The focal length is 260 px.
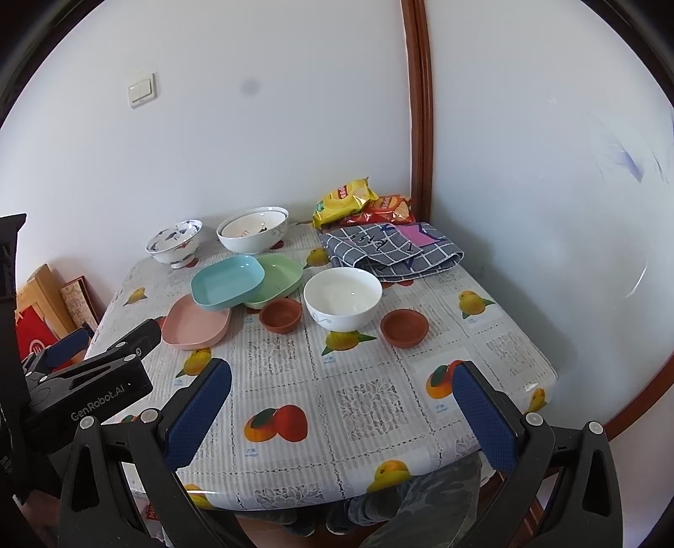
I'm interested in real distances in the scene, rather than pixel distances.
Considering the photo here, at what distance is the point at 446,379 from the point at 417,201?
661mm

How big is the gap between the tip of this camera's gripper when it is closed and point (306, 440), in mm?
216

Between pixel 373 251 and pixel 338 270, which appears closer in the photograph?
pixel 338 270

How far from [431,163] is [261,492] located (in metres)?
0.898

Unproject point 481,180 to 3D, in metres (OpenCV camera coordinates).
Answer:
(0.352, -0.272, 0.551)

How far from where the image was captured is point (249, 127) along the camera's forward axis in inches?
23.54

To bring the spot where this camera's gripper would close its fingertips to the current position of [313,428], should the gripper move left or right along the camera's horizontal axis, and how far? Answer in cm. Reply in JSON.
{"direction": "left", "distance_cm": 3.8}

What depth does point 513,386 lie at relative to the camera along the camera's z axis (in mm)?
300

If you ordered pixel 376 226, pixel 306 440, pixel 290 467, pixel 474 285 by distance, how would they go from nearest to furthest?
pixel 290 467 < pixel 306 440 < pixel 474 285 < pixel 376 226

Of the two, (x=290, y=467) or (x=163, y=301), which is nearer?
(x=290, y=467)

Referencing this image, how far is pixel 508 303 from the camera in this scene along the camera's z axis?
555 millimetres

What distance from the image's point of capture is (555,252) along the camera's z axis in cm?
38.6

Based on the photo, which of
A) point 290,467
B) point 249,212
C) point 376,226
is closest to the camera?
point 290,467

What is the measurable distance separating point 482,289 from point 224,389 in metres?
0.505

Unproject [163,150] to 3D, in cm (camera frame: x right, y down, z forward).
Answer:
(-52.3, -40.1, 54.8)

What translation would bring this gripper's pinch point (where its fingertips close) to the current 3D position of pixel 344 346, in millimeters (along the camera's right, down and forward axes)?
(3, 53, 264)

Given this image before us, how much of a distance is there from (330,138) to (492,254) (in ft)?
1.825

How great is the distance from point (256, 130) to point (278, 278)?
0.442 m

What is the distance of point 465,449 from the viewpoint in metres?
0.255

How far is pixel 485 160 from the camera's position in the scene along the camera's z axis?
514 millimetres

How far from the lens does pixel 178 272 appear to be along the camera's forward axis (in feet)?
1.967

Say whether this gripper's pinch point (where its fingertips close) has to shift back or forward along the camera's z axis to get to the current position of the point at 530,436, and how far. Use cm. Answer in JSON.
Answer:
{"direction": "back", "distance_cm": 7.3}

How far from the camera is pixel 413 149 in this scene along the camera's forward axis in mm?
737

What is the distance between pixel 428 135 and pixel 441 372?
0.694 metres

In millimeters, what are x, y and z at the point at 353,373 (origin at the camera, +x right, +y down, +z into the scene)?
(16, 120, 352)

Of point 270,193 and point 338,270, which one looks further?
point 270,193

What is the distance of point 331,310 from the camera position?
435 millimetres
